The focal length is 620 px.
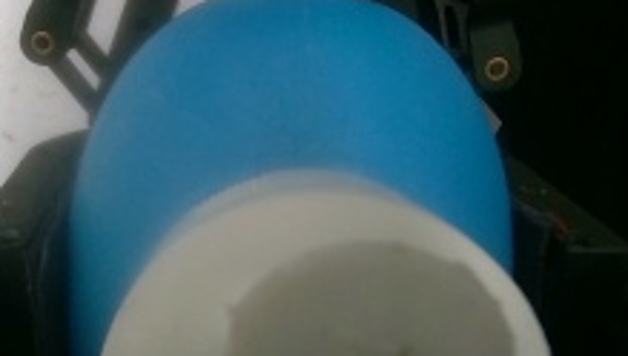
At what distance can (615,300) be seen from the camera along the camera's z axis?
3.19 inches

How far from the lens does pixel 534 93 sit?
479 mm

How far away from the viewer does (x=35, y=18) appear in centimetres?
12.1

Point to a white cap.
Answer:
(325, 351)

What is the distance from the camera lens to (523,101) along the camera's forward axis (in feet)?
1.592
